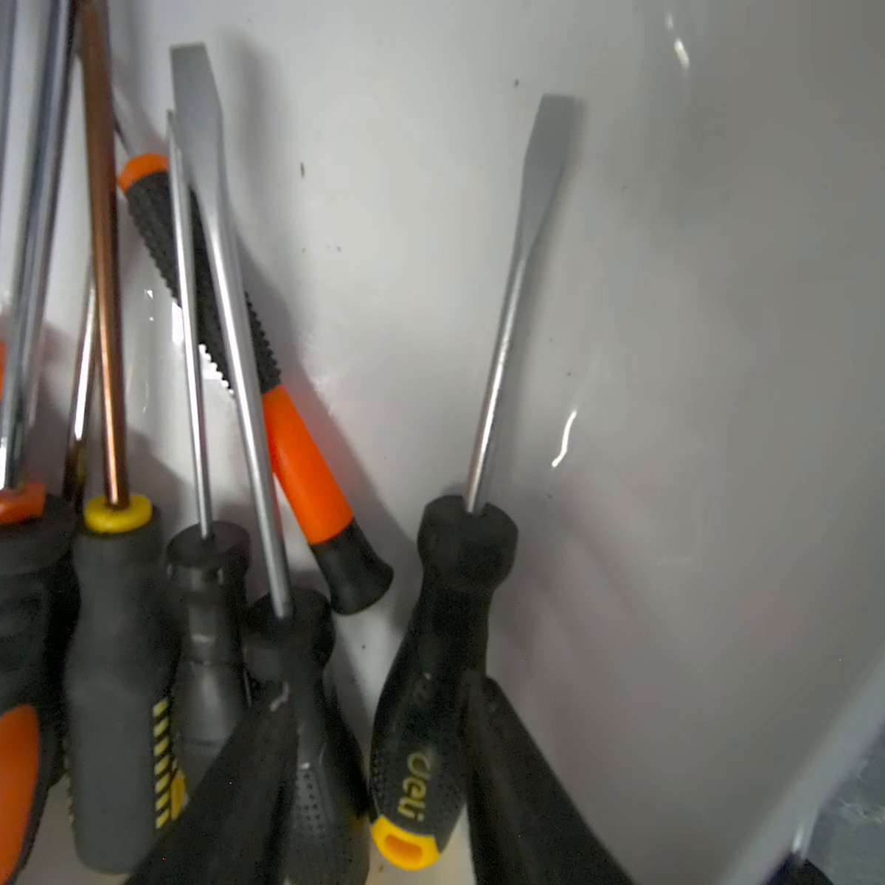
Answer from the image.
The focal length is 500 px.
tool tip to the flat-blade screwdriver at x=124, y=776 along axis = 7 millimetres.
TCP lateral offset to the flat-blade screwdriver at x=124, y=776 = Left by 59 millimetres.
